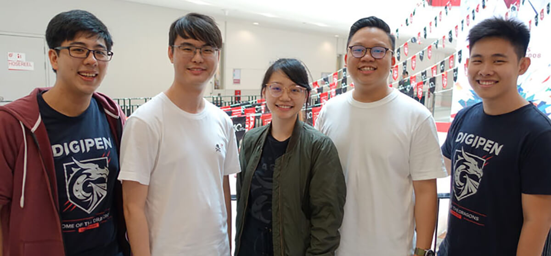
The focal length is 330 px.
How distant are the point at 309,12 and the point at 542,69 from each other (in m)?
5.35

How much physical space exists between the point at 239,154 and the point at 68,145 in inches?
27.9

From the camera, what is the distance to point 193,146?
4.16ft

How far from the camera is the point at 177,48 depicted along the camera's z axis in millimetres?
1282

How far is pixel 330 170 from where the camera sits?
4.23 feet

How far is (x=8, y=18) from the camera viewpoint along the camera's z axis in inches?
261

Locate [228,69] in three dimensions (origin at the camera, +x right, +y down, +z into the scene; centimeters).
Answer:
(-149, -186, 1050)

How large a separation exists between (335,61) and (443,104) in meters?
4.47

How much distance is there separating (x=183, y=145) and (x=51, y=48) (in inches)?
24.2

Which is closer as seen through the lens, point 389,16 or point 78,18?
point 78,18

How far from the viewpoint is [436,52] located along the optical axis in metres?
15.8

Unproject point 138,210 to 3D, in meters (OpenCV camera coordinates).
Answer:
(-0.49, 0.29, 1.17)

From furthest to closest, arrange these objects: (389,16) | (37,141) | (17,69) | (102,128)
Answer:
(389,16)
(17,69)
(102,128)
(37,141)

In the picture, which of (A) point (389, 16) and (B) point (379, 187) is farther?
(A) point (389, 16)

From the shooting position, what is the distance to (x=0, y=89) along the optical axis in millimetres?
6520

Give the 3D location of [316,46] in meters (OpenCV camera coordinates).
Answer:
(1.60, -3.20, 12.95)

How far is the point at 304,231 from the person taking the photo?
1316 mm

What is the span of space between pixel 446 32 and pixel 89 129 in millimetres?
10519

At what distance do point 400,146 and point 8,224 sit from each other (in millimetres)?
1503

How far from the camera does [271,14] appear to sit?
9055 mm

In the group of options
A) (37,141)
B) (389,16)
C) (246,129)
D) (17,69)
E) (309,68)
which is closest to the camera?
(37,141)

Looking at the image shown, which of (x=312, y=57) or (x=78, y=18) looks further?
(x=312, y=57)

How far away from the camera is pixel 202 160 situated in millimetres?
1287
